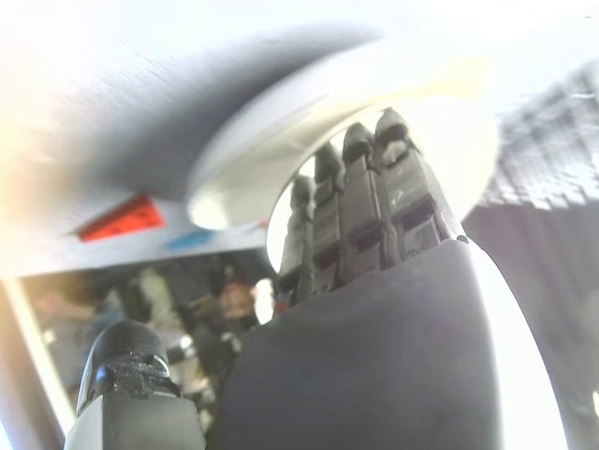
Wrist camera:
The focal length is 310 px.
### How much distance separates the camera from point (171, 37)?
8.8 cm

### depth from camera for point (117, 102)
10.3 cm

### Give the depth of point (94, 217) relative to the camera.
18.1 cm

### Q: distance between point (52, 65) and point (171, 37)?
3.1 cm

### Say which is more distant from the camera: point (251, 137) or point (72, 43).
point (251, 137)

